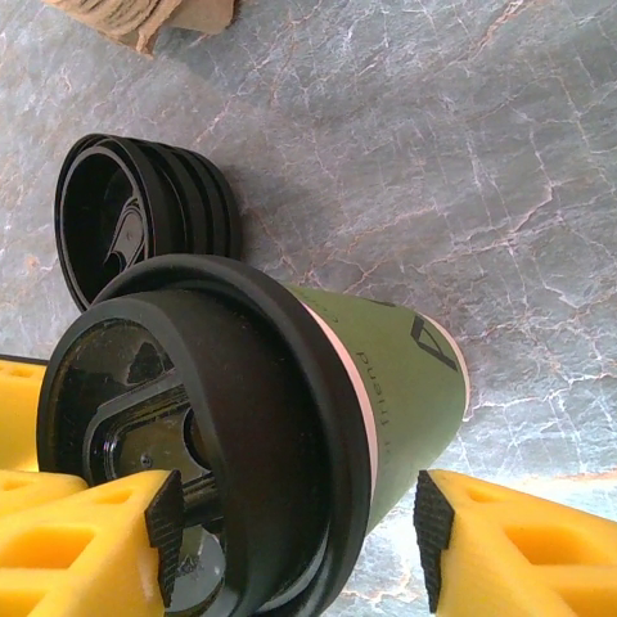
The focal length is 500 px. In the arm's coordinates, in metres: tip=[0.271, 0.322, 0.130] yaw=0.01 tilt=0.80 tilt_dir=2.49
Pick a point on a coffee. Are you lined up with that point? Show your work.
Coffee: at (395, 386)
Going straight down, the gripper lands at: (299, 493)
Error right in the picture ≈ 0.001 m
Error up in the picture ≈ 0.016 m
Picture right, in the arm's axes = (cos(yaw), sin(yaw)) = (cos(0.01), sin(0.01)) = (1.000, 0.010)
Picture up, in the arm's axes = (-sin(yaw), cos(yaw)) = (-0.010, 1.000)
Move = error right × picture right + error up × picture up = 0.001 × (1.000, 0.010) + 0.016 × (-0.010, 1.000) = (0.001, 0.016) m
Target = tip + move = (0.271, 0.322) + (0.001, 0.016) = (0.272, 0.338) m
Length of the move = √(0.001² + 0.016²) = 0.016 m
Lined up (within 0.02 m)? 0.016 < 0.02, so yes
